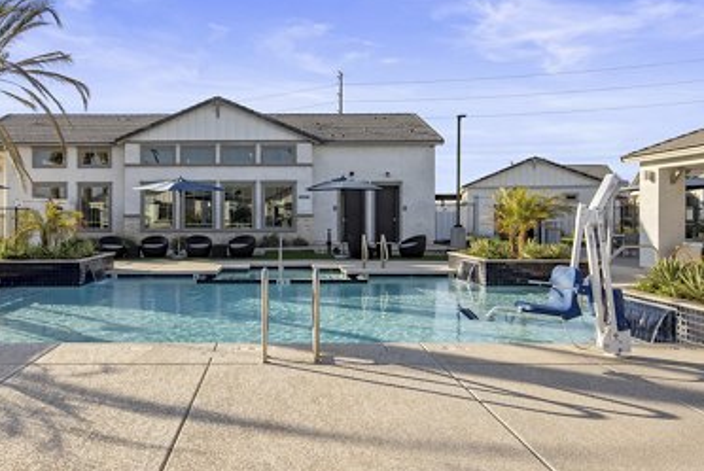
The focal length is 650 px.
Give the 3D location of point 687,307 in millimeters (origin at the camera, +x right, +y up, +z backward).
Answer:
(3983, -850, -8370)

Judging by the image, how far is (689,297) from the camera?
29.0ft

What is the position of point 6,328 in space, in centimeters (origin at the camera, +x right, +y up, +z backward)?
(-535, -144, -961)

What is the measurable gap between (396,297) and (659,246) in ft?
26.9

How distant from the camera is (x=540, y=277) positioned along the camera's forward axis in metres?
16.2

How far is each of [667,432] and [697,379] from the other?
189cm

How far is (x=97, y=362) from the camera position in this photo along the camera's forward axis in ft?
20.6

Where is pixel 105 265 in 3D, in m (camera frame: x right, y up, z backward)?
(-6.70, -0.83, -17.07)

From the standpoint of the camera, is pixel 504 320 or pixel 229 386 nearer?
pixel 229 386

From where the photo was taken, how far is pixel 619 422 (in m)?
5.00

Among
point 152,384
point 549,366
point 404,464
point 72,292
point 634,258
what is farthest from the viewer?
point 634,258

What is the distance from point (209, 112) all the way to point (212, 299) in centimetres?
1341

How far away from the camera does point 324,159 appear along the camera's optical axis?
25790mm

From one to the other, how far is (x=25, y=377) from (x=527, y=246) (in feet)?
44.2

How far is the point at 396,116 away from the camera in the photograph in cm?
2856

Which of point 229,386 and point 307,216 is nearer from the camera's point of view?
point 229,386

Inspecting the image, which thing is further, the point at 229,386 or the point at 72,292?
the point at 72,292

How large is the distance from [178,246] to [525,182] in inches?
719

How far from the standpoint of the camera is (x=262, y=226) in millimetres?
25089

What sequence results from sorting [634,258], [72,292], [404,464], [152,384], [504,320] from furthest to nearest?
[634,258] → [72,292] → [504,320] → [152,384] → [404,464]

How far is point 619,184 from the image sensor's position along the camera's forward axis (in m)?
7.51

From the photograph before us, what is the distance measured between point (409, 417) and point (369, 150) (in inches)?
845

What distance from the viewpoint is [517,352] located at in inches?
287
